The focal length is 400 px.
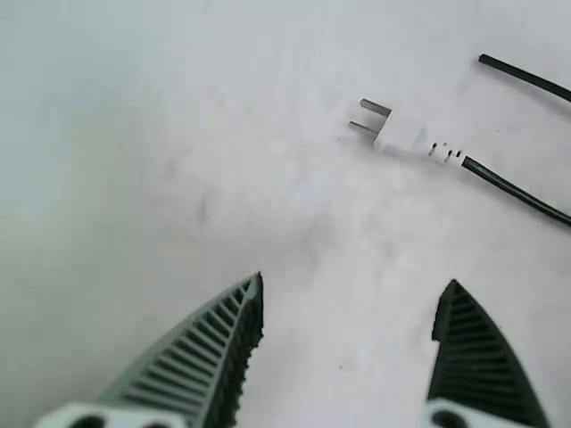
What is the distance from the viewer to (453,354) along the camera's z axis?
113 millimetres

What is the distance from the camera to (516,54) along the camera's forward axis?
0.572ft

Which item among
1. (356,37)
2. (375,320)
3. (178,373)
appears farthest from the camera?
(356,37)

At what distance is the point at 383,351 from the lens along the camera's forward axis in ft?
0.506

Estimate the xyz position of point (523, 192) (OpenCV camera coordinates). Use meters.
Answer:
(0.097, -0.007, 0.161)

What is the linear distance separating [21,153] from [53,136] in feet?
0.051

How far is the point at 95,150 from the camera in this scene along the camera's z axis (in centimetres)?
17.5

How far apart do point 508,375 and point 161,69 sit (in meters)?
0.171

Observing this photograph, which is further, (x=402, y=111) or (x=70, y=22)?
(x=70, y=22)

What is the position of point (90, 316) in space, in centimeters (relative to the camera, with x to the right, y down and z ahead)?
(-7.4, 4.3, 16.2)

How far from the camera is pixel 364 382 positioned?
15.3 cm

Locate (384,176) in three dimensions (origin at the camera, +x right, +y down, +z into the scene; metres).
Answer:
(0.045, -0.013, 0.167)

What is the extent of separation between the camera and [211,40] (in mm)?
183

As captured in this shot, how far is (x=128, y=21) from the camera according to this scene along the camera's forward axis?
7.35 inches

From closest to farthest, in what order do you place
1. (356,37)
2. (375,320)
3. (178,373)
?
(178,373), (375,320), (356,37)

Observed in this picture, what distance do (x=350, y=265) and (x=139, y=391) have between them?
0.324ft

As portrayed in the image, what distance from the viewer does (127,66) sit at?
0.598 ft

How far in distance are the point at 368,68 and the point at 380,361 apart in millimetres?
121

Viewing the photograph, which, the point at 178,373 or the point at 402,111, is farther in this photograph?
the point at 402,111

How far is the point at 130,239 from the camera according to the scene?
0.548ft

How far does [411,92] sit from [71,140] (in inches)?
5.81

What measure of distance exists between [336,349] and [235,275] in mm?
48
